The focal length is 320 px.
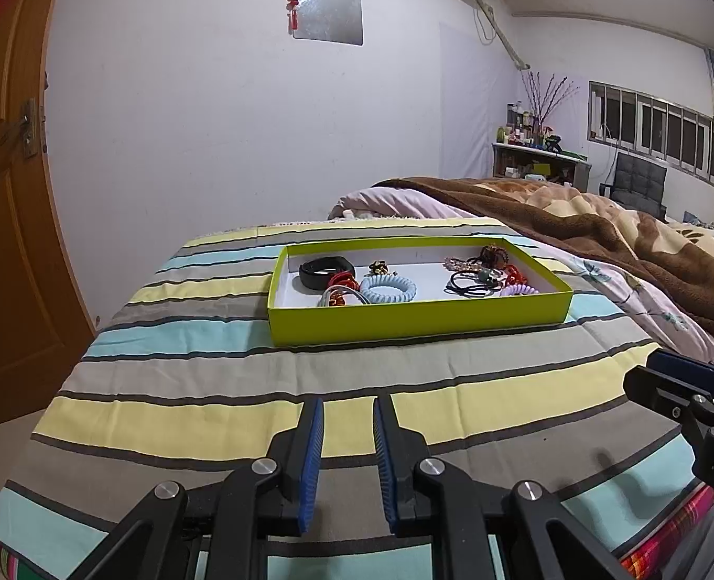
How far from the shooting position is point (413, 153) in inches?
70.26

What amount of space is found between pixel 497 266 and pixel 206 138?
4.008 feet

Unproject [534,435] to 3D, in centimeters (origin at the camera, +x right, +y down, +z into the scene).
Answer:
(11.0, 8.6, 16.2)

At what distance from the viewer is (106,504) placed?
0.109 m

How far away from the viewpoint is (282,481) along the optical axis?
70 millimetres

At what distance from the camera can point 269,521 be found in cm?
5.9

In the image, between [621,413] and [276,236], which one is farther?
[276,236]

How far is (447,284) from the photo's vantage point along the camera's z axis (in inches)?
13.37

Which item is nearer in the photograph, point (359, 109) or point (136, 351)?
point (136, 351)

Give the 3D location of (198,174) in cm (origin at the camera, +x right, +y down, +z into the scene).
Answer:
(-63.8, -48.6, 114.4)

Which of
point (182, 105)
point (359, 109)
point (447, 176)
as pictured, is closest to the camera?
point (182, 105)

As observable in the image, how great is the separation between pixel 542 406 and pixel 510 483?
0.070 metres

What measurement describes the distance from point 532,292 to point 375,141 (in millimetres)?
1524

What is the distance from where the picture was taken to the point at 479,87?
75.97 inches

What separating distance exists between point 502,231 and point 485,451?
1.487ft

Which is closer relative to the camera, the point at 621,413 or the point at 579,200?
the point at 621,413

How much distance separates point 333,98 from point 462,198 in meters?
0.976

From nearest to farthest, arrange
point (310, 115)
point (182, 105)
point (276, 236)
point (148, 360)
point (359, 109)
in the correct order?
point (148, 360) → point (276, 236) → point (182, 105) → point (310, 115) → point (359, 109)

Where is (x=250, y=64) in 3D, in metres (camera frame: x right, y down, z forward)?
(-0.439, -0.974, 1.074)

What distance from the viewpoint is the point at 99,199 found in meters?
0.917

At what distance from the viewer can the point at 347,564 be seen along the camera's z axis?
102 mm

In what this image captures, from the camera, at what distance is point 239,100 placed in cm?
111.9

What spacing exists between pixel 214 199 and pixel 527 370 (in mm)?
1321
